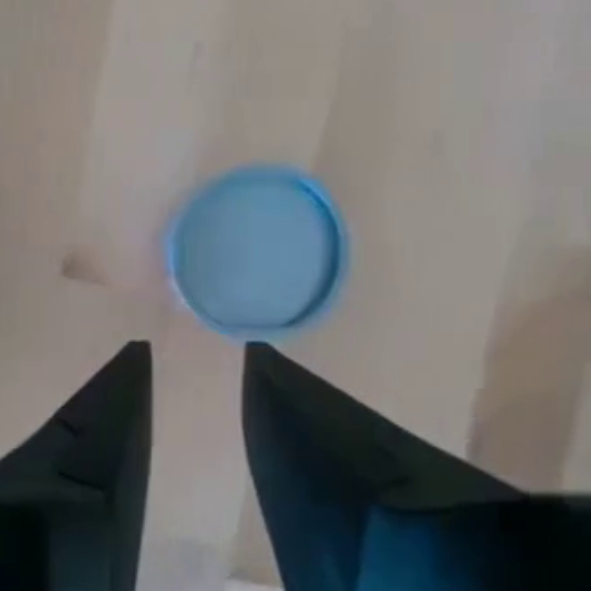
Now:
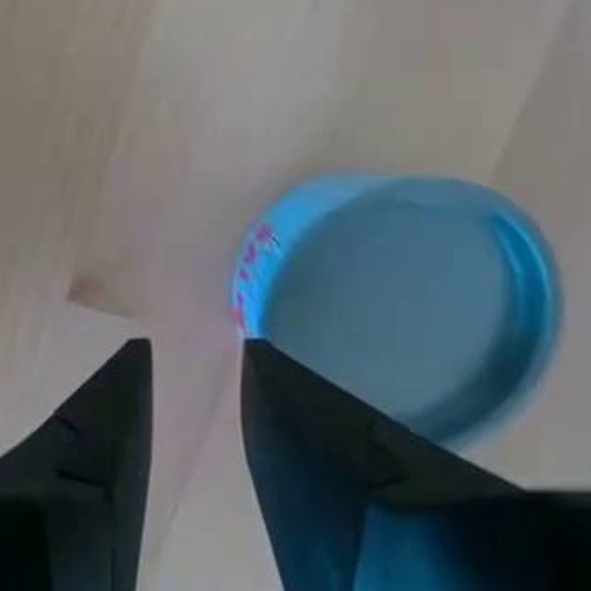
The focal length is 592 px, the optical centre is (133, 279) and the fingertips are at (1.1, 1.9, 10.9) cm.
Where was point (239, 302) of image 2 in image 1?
[166, 262]
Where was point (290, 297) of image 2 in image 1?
[192, 252]
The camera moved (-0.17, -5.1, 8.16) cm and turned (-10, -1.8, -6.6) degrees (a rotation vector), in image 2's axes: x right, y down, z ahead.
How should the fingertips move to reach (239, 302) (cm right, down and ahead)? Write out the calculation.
Same point in image 1: (166, 262)
Lens distortion: small
Without the rotation = (166, 262) rotated by (10, 1.8, 6.6) degrees = (193, 162)
Shift in y = 162 - 302 = -140 px
Pixels from centre = 162 - 279 = -117 px
Depth = (focal length × move down - pixels from centre × move ahead) / shift = (592 × (-5.1) - (-117) × 8.16) / (-140) = (-3019.2 - (-954.72)) / (-140) = -2064.48 / (-140) = 14.7 cm
Right of the camera = (x - centre x) × depth / focal length = (239 - 133) × 14.7 / 592 = 2.6 cm
Down from the camera = (y - centre y) × depth / focal length = (302 - 279) × 14.7 / 592 = 0.6 cm
Offset = (right, down, depth) - fingertips = (2.6, 0.6, 14.7) - (1.1, 1.9, 10.9) = (1.5, -1.3, 3.8) cm
If I closed now, would that point be between the fingertips? no
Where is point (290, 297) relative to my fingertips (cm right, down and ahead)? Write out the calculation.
Same point in image 1: (192, 252)
Lens distortion: small
Without the rotation = (192, 252) rotated by (10, 1.8, 6.6) degrees = (221, 155)
Shift in y = 155 - 297 = -142 px
Pixels from centre = 155 - 279 = -124 px
Depth = (focal length × move down - pixels from centre × move ahead) / shift = (592 × (-5.1) - (-124) × 8.16) / (-142) = (-3019.2 - (-1011.84)) / (-142) = -2007.36 / (-142) = 14.1 cm
Right of the camera = (x - centre x) × depth / focal length = (290 - 133) × 14.1 / 592 = 3.7 cm
Down from the camera = (y - centre y) × depth / focal length = (297 - 279) × 14.1 / 592 = 0.4 cm
Offset = (right, down, depth) - fingertips = (3.7, 0.4, 14.1) - (1.1, 1.9, 10.9) = (2.6, -1.5, 3.2) cm
If I closed now, would that point be between the fingertips? no
